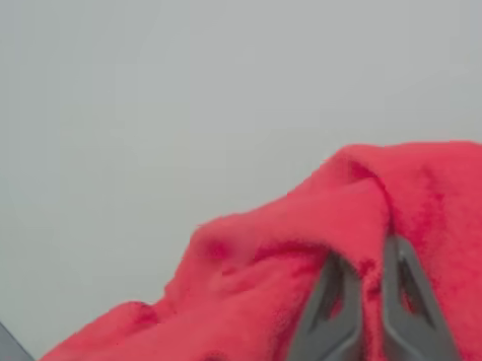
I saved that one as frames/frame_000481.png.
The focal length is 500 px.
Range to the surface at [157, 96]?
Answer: roughly 51.3 cm
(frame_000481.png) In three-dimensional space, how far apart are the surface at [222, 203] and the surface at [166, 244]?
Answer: roughly 10.2 cm
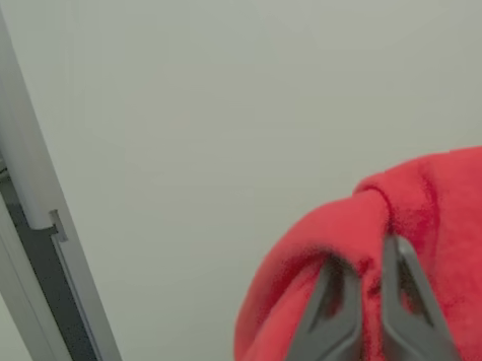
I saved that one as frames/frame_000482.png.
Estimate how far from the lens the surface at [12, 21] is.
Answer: roughly 51.0 cm
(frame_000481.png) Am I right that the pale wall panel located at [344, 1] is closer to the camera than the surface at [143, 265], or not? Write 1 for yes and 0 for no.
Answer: 1
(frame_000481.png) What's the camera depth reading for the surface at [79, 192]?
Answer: roughly 60.7 cm
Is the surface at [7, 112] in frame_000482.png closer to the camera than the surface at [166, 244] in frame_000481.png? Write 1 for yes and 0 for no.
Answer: 1
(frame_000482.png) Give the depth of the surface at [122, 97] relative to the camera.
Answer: roughly 56.3 cm
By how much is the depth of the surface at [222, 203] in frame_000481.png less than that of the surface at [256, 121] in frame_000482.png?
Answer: 8.8 cm
